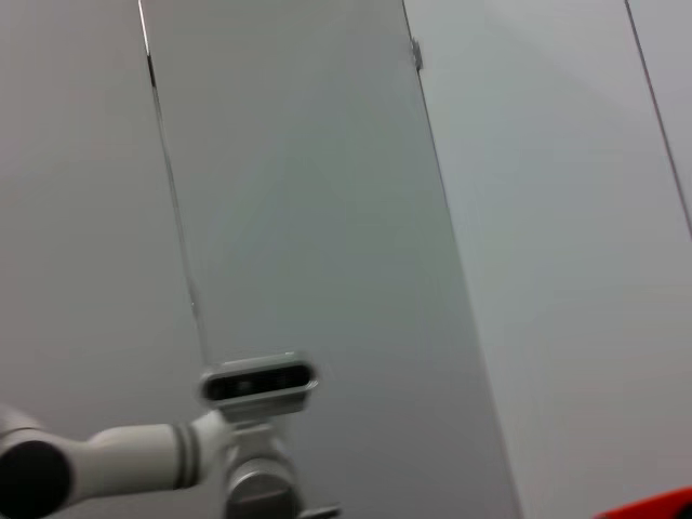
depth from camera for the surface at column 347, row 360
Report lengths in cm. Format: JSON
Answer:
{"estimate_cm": 90.7}
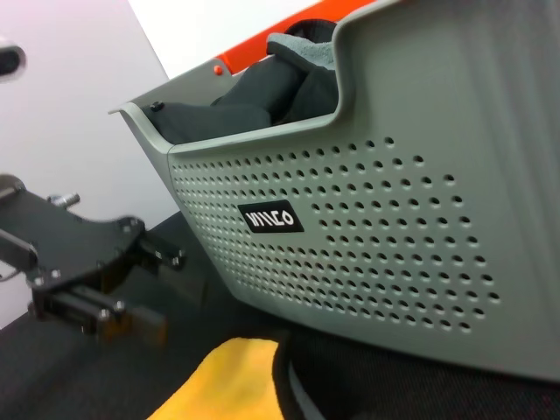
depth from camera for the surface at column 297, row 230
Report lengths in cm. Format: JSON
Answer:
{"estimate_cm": 31.1}
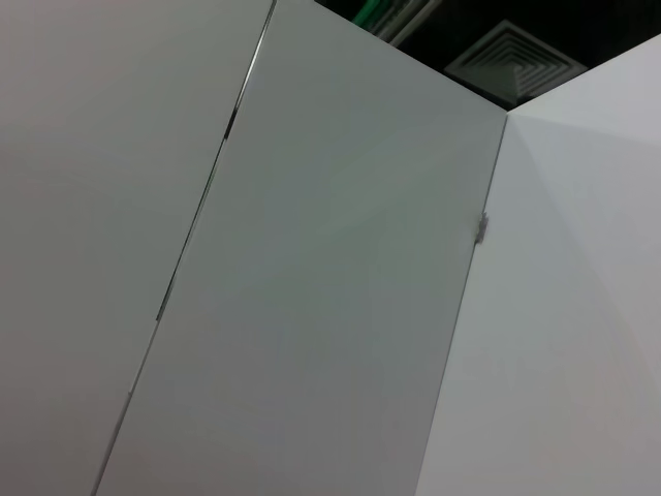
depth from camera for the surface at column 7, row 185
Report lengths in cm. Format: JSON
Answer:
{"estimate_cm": 71.1}
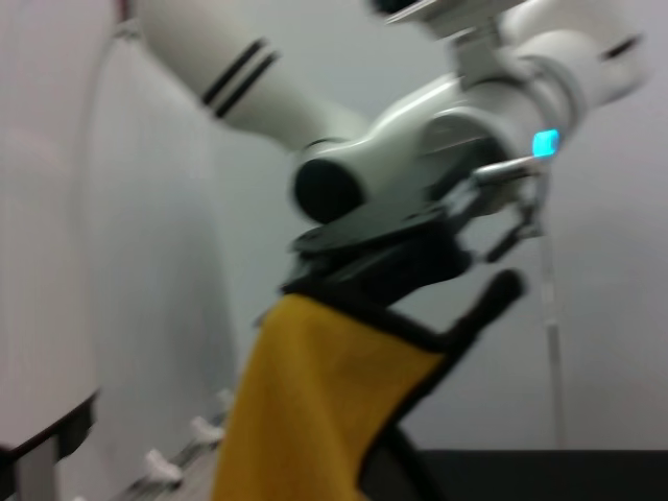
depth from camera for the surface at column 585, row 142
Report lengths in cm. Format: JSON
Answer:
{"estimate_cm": 72.1}
